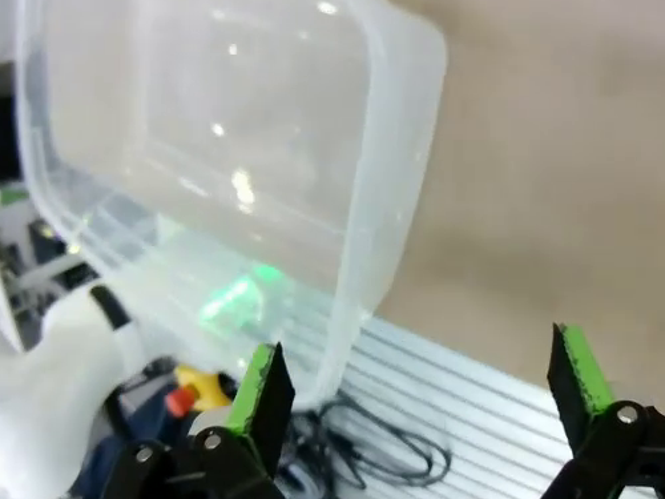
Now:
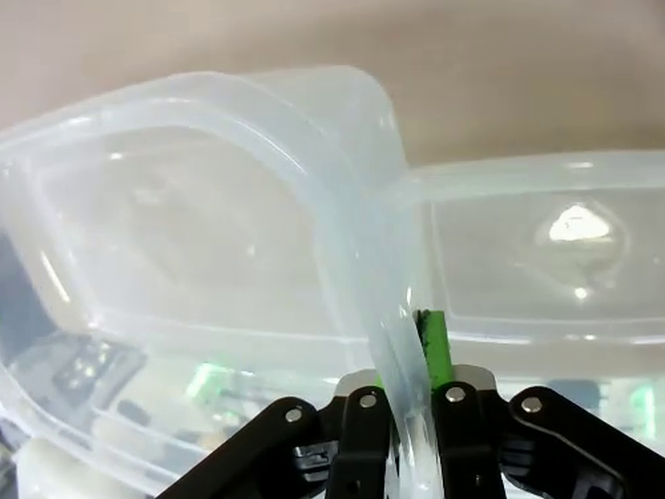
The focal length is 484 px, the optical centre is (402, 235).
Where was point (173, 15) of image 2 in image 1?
out of view
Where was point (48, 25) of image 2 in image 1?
out of view
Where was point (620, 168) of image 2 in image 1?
out of view
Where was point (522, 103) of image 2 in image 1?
out of view
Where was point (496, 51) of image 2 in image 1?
out of view
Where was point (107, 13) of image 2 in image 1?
out of view
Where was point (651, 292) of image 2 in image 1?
out of view
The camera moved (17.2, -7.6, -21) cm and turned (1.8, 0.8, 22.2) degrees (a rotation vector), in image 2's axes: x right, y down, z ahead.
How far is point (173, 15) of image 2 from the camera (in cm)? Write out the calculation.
Match in image 1: out of view, so can't triangulate
Depth ≈ 35.2 cm
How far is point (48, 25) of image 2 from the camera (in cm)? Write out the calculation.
Match in image 1: out of view, so can't triangulate
Depth ≈ 39.5 cm
